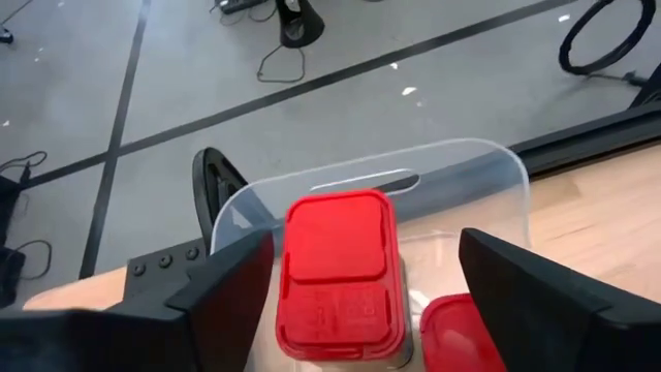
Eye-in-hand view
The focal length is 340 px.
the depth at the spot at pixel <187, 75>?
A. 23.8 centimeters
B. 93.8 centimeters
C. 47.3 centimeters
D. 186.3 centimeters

D

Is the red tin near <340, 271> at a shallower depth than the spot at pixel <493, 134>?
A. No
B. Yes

B

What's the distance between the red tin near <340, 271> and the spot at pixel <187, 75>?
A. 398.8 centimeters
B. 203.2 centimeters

B

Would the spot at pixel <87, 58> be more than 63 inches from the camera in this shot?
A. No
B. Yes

B

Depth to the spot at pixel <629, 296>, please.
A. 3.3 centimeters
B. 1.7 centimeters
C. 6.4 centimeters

C

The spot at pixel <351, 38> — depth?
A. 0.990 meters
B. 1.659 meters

B

